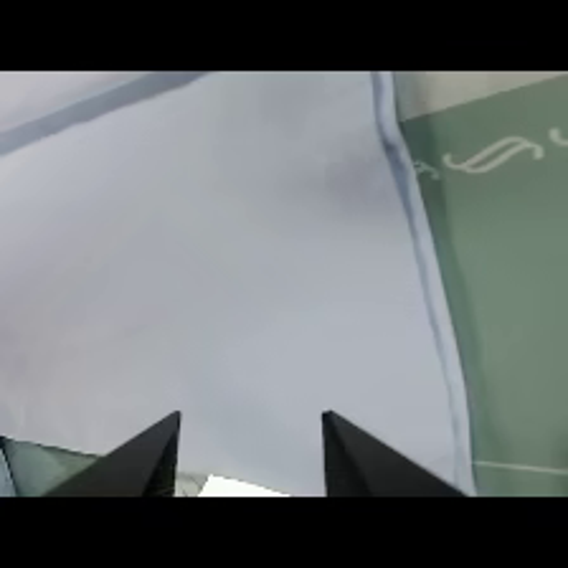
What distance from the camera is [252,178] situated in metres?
0.268

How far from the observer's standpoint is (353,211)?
24.1 cm

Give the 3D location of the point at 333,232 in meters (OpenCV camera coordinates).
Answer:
(0.037, -0.036, 0.250)

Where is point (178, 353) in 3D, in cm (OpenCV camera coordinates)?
(-3.9, 2.2, 33.4)

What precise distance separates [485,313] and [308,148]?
99 mm

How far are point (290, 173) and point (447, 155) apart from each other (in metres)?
0.069

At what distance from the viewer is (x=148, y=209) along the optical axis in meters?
0.316

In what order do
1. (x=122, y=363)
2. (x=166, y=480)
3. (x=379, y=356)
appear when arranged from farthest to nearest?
(x=122, y=363) → (x=379, y=356) → (x=166, y=480)

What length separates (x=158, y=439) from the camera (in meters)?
0.166

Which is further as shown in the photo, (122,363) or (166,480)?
(122,363)

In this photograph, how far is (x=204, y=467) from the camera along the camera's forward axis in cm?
34.9

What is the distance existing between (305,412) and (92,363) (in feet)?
0.550

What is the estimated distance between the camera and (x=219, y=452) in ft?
1.105

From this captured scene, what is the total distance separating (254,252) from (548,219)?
0.128m

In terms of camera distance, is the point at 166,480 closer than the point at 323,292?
Yes

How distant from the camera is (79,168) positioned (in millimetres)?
341

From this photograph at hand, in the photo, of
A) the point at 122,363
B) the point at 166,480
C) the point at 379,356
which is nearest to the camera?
the point at 166,480

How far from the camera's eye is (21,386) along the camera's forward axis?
450 mm

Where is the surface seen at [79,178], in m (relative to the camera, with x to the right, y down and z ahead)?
(-0.098, -0.081, 0.343)

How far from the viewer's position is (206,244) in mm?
298

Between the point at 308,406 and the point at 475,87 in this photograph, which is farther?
the point at 308,406

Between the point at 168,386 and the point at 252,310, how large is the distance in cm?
8.8

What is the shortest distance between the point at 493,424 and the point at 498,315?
0.148ft
